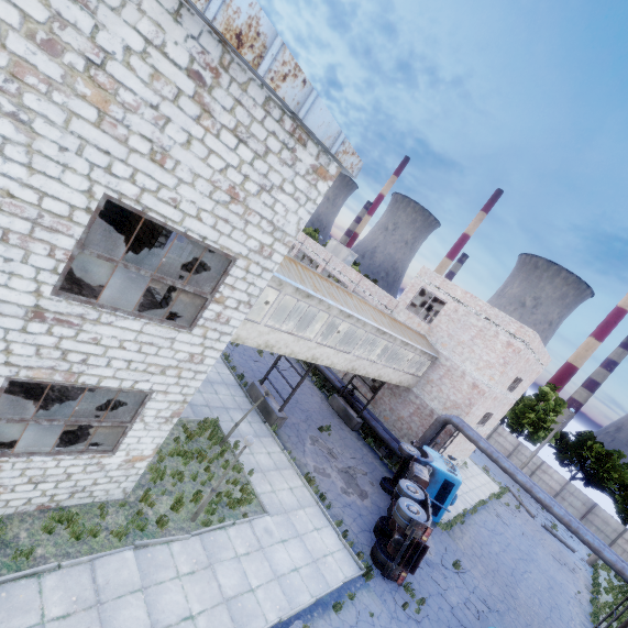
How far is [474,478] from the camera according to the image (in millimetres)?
31104

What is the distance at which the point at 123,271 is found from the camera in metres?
12.3

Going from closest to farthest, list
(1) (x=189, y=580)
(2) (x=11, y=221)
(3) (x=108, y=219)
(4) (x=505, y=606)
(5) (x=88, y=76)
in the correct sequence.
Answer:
1. (5) (x=88, y=76)
2. (2) (x=11, y=221)
3. (1) (x=189, y=580)
4. (3) (x=108, y=219)
5. (4) (x=505, y=606)

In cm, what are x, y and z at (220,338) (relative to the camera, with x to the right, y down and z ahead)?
(-240, 64, 920)

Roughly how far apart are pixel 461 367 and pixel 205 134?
22356mm

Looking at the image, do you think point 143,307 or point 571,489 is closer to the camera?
point 143,307

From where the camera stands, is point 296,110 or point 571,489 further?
point 571,489

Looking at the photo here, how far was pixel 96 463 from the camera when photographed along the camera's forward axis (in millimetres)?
9101

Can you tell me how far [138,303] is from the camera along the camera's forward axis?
10.8 metres

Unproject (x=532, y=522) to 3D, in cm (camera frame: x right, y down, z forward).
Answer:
(1952, 1863, 3016)

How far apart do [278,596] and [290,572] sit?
3.37ft

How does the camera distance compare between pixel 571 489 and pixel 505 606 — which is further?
pixel 571 489

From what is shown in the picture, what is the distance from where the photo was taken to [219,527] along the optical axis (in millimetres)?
11268

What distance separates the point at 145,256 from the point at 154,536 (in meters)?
9.15

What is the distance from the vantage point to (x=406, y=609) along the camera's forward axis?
505 inches

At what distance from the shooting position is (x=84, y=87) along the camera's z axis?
528 cm

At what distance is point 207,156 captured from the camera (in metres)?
6.69

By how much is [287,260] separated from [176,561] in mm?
10357

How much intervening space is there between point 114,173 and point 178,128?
131 centimetres

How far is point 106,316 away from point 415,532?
43.3ft

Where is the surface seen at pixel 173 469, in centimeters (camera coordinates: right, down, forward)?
(-477, 530, 1205)

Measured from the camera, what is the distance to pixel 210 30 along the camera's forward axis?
5.73 metres

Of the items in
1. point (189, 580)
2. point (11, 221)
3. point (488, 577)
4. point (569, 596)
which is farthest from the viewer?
point (569, 596)
